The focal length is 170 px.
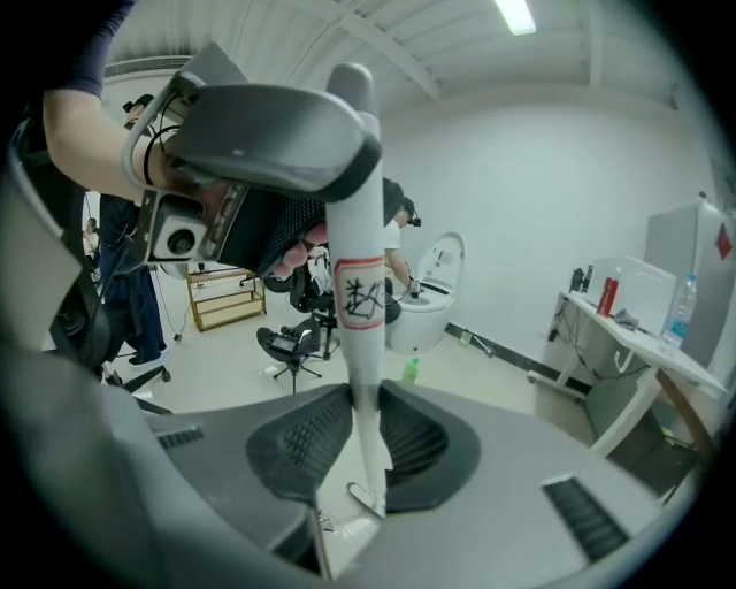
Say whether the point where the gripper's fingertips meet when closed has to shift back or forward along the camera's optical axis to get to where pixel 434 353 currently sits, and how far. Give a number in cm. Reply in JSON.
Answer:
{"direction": "forward", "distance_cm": 126.3}

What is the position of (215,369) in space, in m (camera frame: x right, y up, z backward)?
(-0.977, -0.503, -0.844)

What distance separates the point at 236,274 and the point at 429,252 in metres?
1.768

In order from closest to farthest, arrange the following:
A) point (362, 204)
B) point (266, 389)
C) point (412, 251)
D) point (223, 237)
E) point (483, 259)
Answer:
point (362, 204) < point (223, 237) < point (266, 389) < point (483, 259) < point (412, 251)

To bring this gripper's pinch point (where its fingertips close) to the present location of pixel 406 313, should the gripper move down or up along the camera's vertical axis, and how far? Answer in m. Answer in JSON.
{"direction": "down", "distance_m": 0.100}

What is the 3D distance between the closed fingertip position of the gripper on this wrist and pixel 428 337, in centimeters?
134.3

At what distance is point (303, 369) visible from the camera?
104.7cm

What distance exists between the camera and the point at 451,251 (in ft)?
4.567

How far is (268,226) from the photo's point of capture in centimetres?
10.7

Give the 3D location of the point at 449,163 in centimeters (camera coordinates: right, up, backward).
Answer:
(85.3, 134.1, -147.7)

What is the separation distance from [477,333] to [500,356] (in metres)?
0.309

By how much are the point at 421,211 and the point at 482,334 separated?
145.8cm

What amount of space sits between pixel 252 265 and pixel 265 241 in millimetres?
23

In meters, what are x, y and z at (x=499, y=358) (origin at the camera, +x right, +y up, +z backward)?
(1.230, -0.622, -1.328)

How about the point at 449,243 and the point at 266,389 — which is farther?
the point at 449,243

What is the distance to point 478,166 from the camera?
1.262 meters

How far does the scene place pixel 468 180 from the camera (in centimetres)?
137.1

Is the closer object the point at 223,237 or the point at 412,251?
the point at 223,237

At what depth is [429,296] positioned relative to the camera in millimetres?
1359

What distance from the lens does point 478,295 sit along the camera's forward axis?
146.6cm

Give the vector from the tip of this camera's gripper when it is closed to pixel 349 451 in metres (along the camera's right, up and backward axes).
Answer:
(-0.079, -0.687, -0.524)

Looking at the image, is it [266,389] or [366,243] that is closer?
[366,243]

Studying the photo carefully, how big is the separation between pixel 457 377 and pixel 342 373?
2.703 feet

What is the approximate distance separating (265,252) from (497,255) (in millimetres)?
1722

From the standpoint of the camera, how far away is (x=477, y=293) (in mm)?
1473

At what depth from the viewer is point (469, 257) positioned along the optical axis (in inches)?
58.89

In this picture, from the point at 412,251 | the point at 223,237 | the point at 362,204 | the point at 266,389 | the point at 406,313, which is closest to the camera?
the point at 362,204
